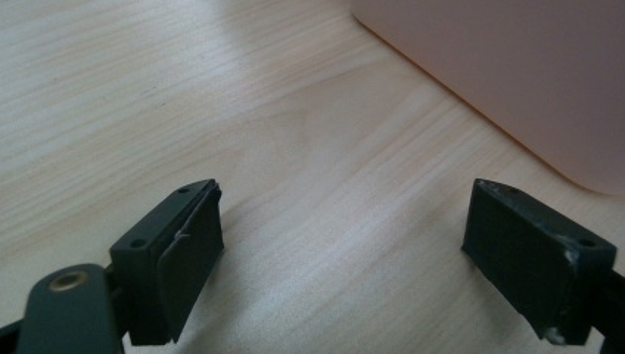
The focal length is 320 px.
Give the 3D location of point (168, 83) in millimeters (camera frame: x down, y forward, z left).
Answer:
(-41, 138, 62)

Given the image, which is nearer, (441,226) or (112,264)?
(112,264)

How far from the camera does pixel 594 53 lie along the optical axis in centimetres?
8.3

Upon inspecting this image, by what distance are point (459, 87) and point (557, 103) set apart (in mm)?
38

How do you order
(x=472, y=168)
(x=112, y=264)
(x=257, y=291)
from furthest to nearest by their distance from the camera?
1. (x=472, y=168)
2. (x=257, y=291)
3. (x=112, y=264)

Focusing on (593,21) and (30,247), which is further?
(30,247)

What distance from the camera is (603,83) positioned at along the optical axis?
85 millimetres

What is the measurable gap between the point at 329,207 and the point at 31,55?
0.15 metres

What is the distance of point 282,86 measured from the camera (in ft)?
0.45

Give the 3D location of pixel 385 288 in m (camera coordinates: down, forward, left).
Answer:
(0.035, 0.100, -0.023)

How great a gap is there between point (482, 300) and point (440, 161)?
0.164 ft

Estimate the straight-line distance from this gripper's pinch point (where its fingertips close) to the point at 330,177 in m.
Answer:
0.009

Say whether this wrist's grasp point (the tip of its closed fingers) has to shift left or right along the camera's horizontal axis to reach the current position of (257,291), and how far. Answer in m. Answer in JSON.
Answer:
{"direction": "left", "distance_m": 0.027}

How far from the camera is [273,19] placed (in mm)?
159

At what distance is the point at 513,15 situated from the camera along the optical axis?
96mm

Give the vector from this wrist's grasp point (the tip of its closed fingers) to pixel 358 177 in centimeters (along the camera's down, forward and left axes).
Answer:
(-0.7, 0.4, -0.7)

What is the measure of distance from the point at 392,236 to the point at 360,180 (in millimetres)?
23

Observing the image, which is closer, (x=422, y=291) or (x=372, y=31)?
(x=422, y=291)

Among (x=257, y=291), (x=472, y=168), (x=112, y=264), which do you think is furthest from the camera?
(x=472, y=168)

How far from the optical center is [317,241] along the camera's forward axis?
0.349 ft

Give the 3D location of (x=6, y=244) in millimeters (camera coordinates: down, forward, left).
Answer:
(22, 103, 100)

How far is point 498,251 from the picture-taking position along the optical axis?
3.04 inches

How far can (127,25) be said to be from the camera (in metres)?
0.16

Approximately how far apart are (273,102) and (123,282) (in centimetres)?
9.1

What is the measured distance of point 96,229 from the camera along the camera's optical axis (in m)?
0.11

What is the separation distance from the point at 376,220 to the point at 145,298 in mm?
73

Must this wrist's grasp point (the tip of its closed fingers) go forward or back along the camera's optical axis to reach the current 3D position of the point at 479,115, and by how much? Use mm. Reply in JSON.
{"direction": "forward", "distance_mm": 19}
